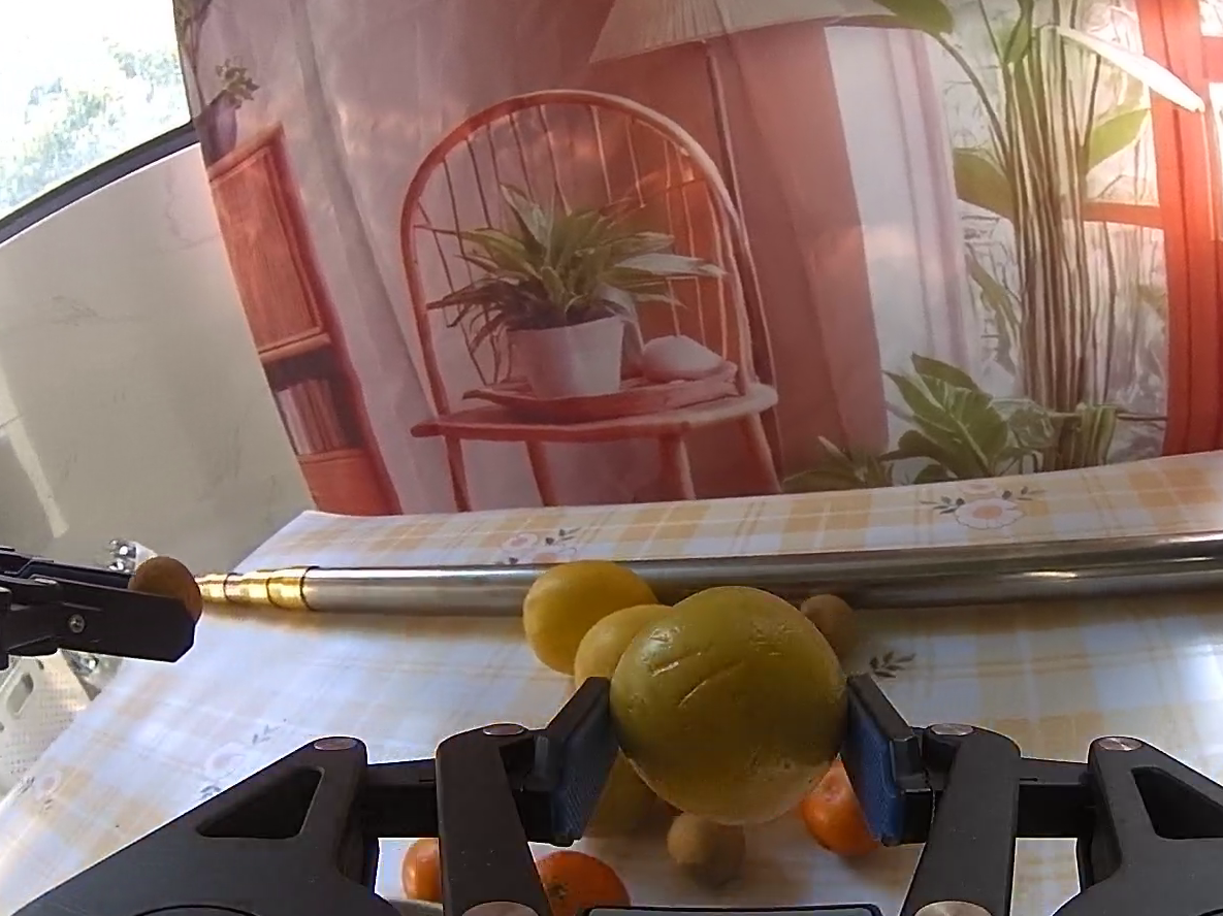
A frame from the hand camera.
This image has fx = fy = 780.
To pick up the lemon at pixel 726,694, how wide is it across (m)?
0.039 meters.
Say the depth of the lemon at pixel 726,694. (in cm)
12.0 centimeters.
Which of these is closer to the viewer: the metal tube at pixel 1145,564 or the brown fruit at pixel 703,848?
The brown fruit.
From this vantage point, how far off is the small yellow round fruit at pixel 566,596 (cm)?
33.8 centimeters.
